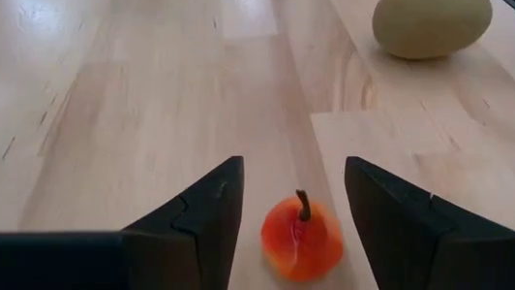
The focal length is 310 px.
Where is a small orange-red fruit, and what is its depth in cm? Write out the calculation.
Location: (300, 231)
Opposite edges: (274, 208), (327, 271)
Span in the image = √((327 − 274)² + (271 − 208)²) = 82 px
Physical span ≈ 3.0 cm
Depth = focal length × physical span ÷ span in the image = 310 × 3.0 ÷ 82 = 11.3 cm
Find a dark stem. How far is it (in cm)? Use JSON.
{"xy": [305, 212], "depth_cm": 11.6}
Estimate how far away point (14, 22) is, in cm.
23.6
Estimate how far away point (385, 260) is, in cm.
7.9
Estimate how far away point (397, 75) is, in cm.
20.1
